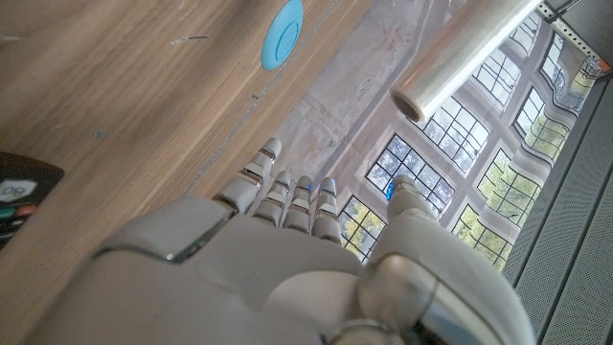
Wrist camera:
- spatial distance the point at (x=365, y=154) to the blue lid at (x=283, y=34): 43.5 centimeters.
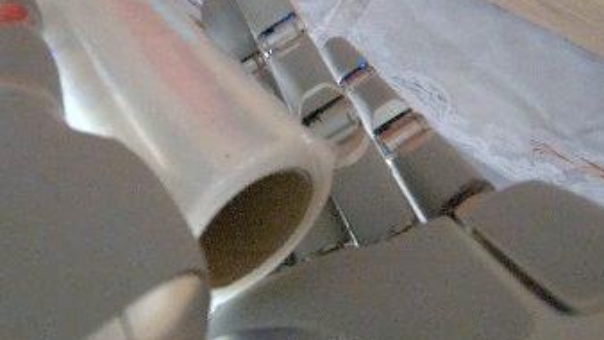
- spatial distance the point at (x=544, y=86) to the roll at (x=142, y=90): 62.7 centimeters.
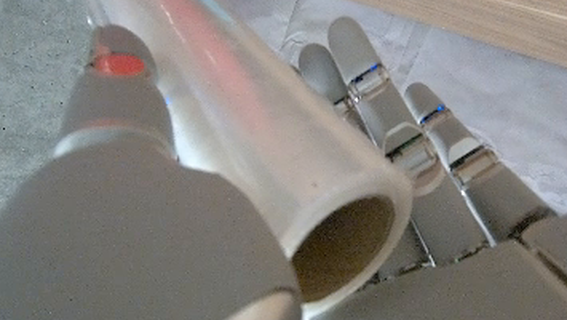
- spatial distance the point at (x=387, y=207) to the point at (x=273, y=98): 3.9 centimeters.
